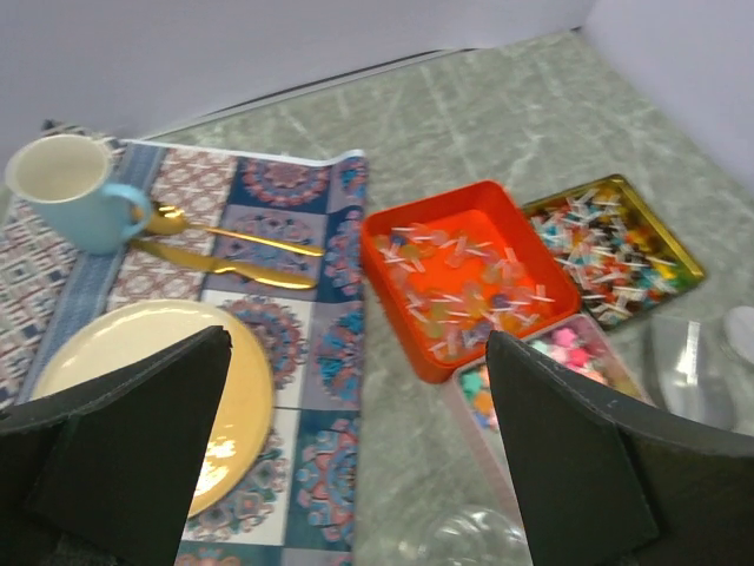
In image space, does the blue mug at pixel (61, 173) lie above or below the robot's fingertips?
above
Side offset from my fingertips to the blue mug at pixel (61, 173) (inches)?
left by 11.8in
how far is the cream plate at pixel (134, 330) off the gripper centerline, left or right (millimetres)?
left by 232mm
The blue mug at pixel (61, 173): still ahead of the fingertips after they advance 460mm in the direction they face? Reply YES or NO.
NO
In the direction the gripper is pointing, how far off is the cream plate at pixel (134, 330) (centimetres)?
roughly 16.7cm
